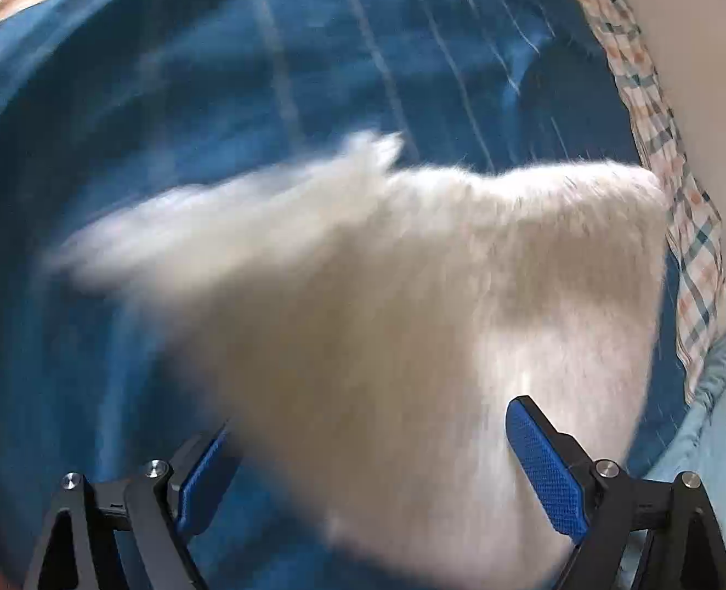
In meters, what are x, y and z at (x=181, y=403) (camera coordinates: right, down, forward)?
(-0.074, 0.043, 0.116)

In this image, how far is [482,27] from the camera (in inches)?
8.11

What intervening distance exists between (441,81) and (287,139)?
0.388 feet

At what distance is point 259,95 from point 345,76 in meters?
0.051

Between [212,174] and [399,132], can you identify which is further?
[399,132]

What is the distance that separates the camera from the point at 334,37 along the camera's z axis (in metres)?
0.151

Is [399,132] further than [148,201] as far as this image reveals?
Yes

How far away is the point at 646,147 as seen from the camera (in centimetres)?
26.3

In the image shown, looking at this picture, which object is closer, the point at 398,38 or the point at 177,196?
the point at 177,196

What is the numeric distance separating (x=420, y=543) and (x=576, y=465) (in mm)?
86

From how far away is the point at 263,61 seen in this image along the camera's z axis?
0.134m

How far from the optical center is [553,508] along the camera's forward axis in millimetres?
71

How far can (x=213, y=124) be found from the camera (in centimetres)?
12.5

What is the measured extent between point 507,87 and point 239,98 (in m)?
0.205

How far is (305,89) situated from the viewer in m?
0.145

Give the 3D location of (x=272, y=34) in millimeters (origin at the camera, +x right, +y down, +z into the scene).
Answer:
(-51, -140, 135)

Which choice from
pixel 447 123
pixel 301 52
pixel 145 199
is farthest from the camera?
pixel 447 123

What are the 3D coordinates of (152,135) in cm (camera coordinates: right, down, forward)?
(-9.2, -6.9, 11.2)

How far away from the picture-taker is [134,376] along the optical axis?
0.109 m

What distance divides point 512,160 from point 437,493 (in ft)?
0.705

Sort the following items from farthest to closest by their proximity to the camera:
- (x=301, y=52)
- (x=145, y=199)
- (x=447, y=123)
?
(x=447, y=123) → (x=301, y=52) → (x=145, y=199)

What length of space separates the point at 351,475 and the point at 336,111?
0.554ft

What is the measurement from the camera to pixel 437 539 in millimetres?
118
